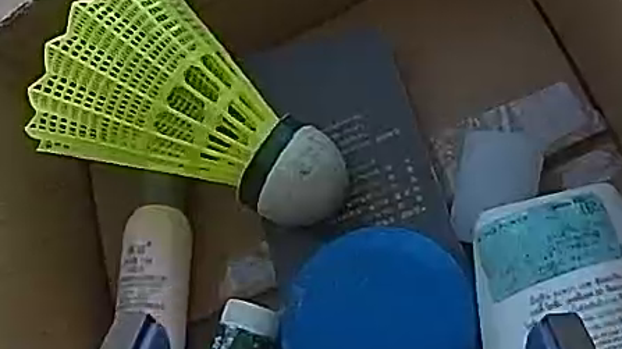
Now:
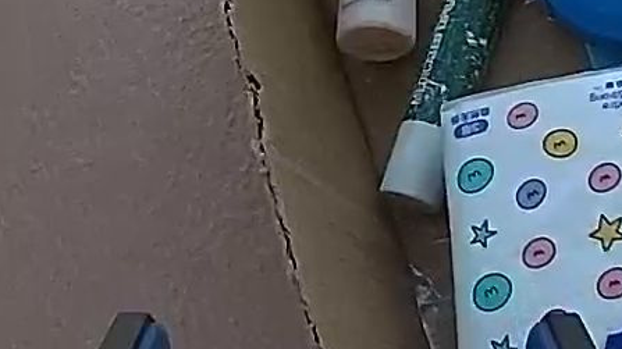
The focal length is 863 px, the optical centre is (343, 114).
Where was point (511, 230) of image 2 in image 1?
out of view
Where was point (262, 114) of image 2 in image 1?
out of view
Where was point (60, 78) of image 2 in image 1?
out of view
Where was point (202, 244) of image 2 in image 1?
out of view
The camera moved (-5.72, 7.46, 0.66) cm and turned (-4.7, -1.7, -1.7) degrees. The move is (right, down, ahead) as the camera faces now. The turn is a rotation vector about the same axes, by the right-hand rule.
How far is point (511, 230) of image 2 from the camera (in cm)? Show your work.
Match in image 1: out of view, so can't triangulate
Depth by eye ≈ 16.9 cm
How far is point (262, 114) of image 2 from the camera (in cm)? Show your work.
Match in image 1: out of view, so can't triangulate
Depth by eye ≈ 17.1 cm
